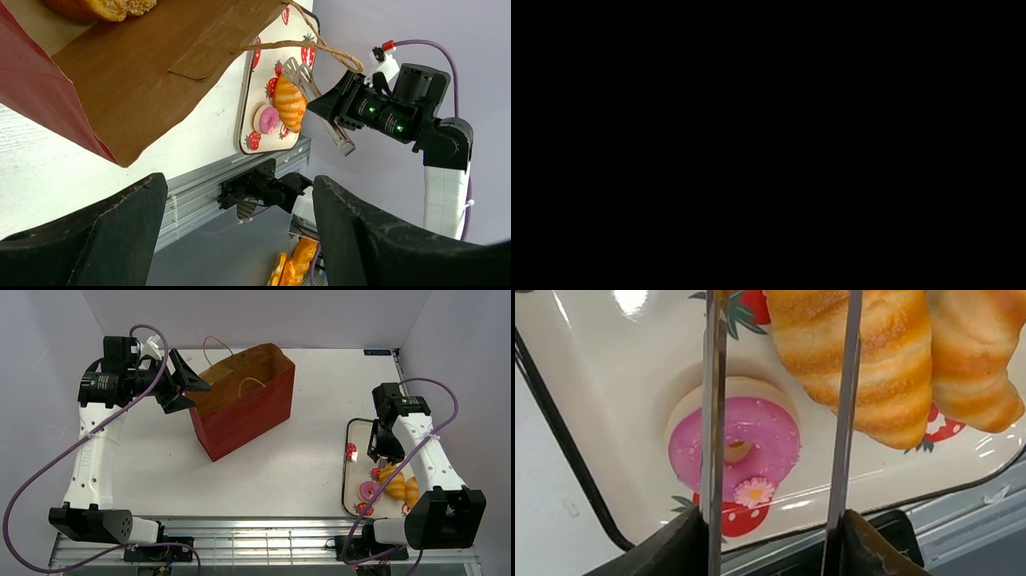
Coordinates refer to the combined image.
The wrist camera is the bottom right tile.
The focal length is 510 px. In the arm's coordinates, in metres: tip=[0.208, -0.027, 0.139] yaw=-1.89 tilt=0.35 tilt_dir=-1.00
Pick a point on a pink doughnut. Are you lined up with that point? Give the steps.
Pink doughnut: pixel (734, 437)
Where the gripper would land: (722, 351)
Offset right in the image ≈ 0.000 m
Offset up in the image ≈ -0.031 m
Image right, in the arm's axes = (cos(yaw), sin(yaw)) = (cos(-1.89), sin(-1.89)) = (-0.314, -0.949)
Image up, in the arm's axes = (-sin(yaw), cos(yaw)) = (0.949, -0.314)
Move = offset right × image right + offset up × image up = 0.000 × (-0.314, -0.949) + (-0.031) × (0.949, -0.314) = (-0.029, 0.010) m
Goal = tip + move = (0.208, -0.027) + (-0.029, 0.010) = (0.179, -0.017) m
Distance to move = √((-0.029)² + 0.010²) = 0.031 m
Lined up (within 0.02 m)? 0.031 ≥ 0.02, so no
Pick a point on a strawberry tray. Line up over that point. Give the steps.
Strawberry tray: pixel (611, 380)
Where the gripper would land: (722, 351)
Offset right in the image ≈ -0.055 m
Offset up in the image ≈ -0.009 m
Image right, in the arm's axes = (cos(yaw), sin(yaw)) = (cos(-1.89), sin(-1.89)) = (-0.314, -0.949)
Image up, in the arm's axes = (-sin(yaw), cos(yaw)) = (0.949, -0.314)
Move = offset right × image right + offset up × image up = -0.055 × (-0.314, -0.949) + (-0.009) × (0.949, -0.314) = (0.009, 0.055) m
Goal = tip + move = (0.208, -0.027) + (0.009, 0.055) = (0.217, 0.028) m
Distance to move = √(0.009² + 0.055²) = 0.056 m
Already lined up (within 0.02 m)? 0.056 ≥ 0.02, so no
